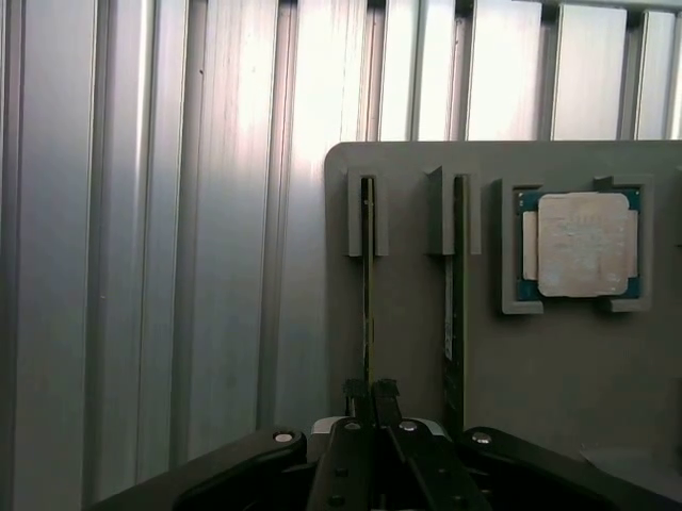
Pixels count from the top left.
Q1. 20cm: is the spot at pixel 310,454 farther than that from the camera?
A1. no

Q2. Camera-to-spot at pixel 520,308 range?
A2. about 17.5cm

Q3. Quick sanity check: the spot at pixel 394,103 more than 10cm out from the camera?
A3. yes

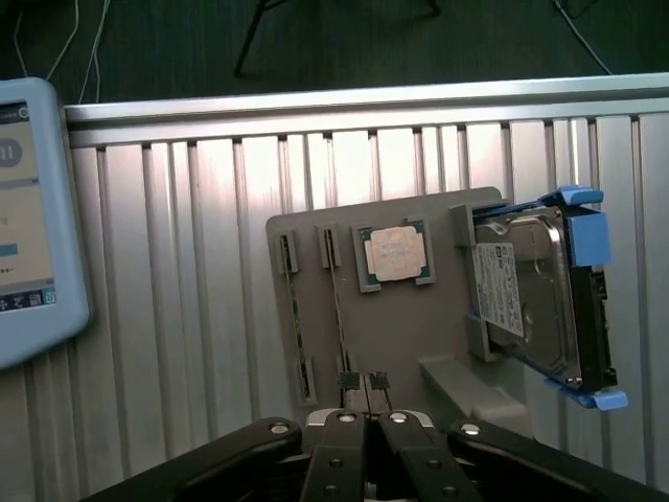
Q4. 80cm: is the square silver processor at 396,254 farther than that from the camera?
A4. no

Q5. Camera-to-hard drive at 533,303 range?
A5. about 24.7cm

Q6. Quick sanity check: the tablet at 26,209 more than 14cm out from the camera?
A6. yes

